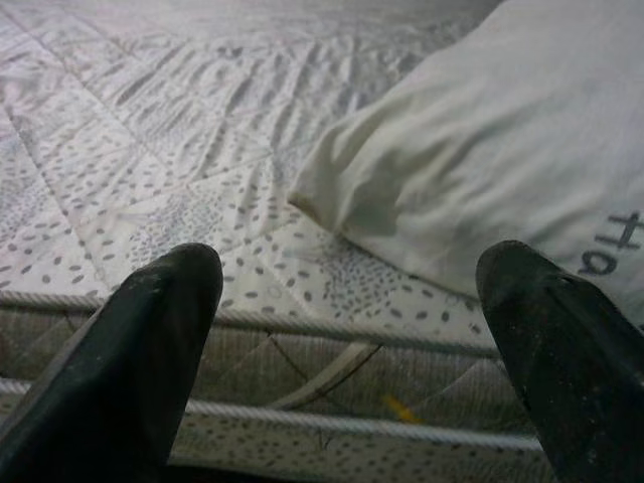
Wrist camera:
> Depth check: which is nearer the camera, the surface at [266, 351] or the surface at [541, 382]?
surface at [541, 382]
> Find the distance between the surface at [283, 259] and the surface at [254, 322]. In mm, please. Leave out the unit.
59
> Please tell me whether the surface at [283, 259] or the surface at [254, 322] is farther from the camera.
surface at [283, 259]
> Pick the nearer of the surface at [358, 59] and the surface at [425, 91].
surface at [425, 91]
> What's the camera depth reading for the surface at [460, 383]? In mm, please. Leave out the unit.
266
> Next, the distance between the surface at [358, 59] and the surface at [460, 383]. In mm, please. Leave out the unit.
539
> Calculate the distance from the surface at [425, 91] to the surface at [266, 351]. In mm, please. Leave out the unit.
200
